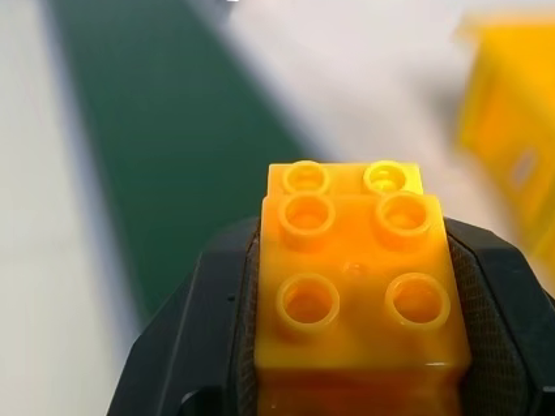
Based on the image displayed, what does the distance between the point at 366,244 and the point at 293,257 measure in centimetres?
1.3

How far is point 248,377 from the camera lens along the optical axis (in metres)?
0.07

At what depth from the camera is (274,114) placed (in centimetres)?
21.6

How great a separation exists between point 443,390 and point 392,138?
26.9 centimetres

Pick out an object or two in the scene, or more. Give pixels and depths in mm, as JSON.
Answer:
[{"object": "block", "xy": [355, 282], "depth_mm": 83}]

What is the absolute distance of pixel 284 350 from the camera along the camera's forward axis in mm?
76

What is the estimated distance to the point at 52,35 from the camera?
0.896 feet

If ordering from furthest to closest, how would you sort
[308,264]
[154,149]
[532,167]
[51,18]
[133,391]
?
[51,18], [532,167], [154,149], [308,264], [133,391]

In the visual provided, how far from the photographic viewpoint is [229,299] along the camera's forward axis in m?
0.07

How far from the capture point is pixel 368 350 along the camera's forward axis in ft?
0.25

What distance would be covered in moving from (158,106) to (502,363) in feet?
0.61

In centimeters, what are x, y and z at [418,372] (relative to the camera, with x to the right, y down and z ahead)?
(2.0, 2.3, 7.3)

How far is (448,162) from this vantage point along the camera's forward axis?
312mm

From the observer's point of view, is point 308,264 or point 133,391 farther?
point 308,264

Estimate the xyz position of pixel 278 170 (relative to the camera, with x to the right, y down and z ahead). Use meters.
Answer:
(0.000, -0.008, 0.108)

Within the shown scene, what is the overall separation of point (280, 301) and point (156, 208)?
10.2cm

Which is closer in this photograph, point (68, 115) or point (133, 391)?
point (133, 391)

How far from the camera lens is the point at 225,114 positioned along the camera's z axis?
8.48 inches
